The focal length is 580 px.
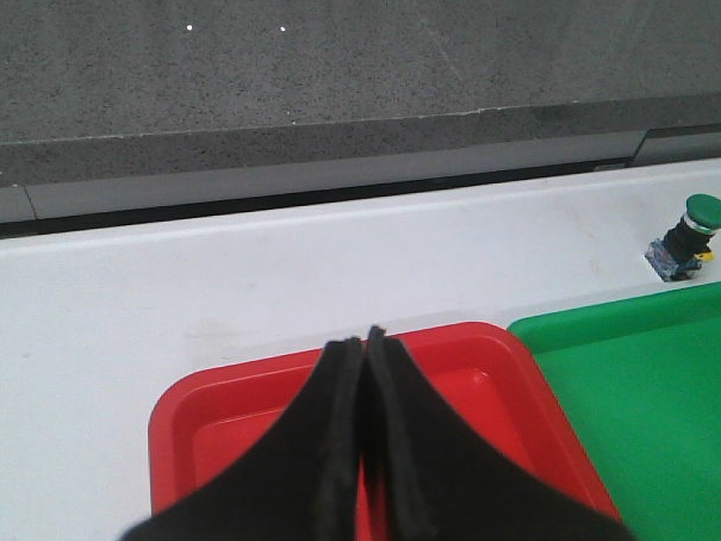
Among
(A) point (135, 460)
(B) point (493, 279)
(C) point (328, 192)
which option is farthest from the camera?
(C) point (328, 192)

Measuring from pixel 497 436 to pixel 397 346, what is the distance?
32.4 centimetres

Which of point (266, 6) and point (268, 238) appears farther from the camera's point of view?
point (266, 6)

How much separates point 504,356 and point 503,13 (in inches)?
15.98

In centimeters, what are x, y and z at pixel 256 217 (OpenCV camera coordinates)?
(-9.5, -4.8, 53.1)

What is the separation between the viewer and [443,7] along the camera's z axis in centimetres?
62.9

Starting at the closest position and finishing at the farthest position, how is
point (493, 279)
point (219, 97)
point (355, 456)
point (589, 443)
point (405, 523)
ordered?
point (405, 523), point (355, 456), point (589, 443), point (219, 97), point (493, 279)

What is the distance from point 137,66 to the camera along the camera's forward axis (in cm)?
49.6

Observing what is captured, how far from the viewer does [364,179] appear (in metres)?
0.553

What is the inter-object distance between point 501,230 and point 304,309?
0.685 feet

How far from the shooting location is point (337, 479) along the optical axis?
0.073 m

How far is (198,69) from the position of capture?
0.504 meters

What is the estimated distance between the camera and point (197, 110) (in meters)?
0.466

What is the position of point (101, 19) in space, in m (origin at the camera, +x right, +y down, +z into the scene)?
(-0.241, -0.233, 0.538)

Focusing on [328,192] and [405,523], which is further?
[328,192]

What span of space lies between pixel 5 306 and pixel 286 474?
451 millimetres

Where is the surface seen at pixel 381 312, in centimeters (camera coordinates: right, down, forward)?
(1.8, 3.4, 47.8)

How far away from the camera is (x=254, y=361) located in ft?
1.315

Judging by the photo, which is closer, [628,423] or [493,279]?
[628,423]

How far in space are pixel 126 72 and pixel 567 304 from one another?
423 millimetres

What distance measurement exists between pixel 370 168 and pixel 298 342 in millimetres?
185

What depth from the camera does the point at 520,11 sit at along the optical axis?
0.644m

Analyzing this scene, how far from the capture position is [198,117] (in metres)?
0.460
